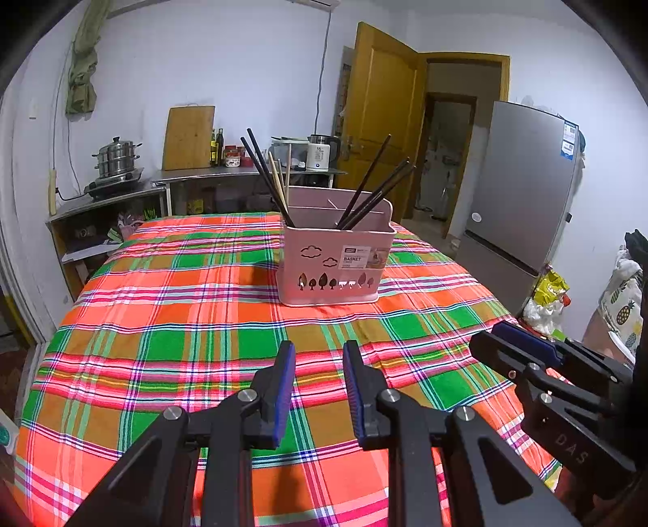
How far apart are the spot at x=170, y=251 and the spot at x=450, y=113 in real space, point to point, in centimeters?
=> 386.7
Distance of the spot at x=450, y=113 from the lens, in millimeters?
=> 2586
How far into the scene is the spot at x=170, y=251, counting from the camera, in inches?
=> 15.8
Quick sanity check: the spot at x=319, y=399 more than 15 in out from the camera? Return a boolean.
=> false
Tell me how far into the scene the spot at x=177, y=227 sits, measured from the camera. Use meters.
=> 0.538
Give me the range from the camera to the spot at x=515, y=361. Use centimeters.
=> 10.5
